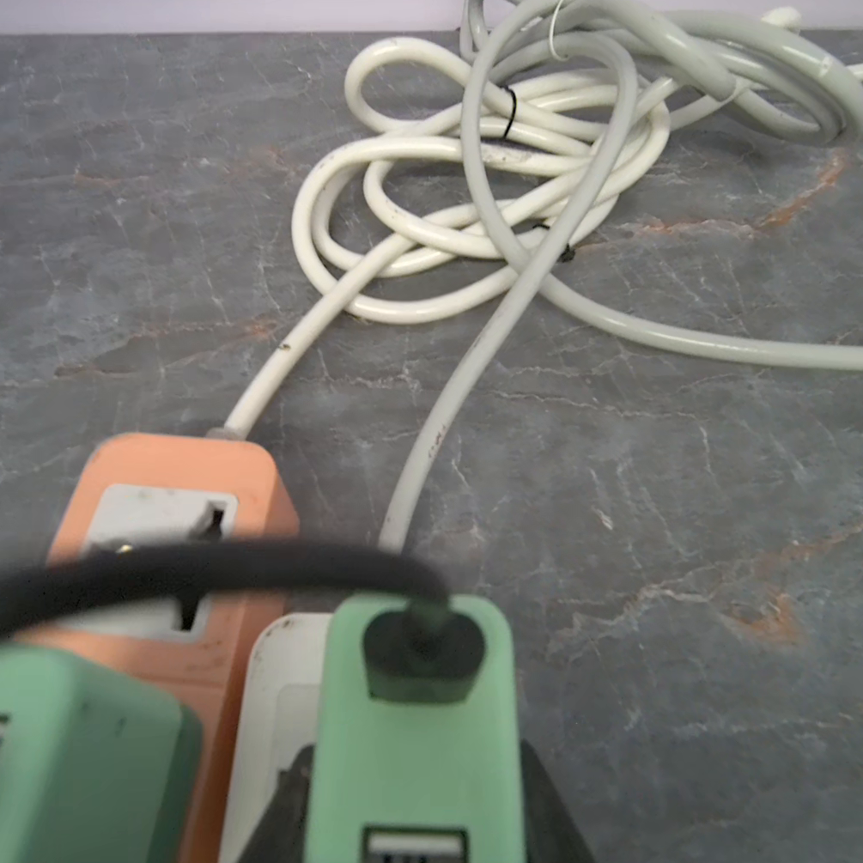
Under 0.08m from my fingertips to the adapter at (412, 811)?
Yes.
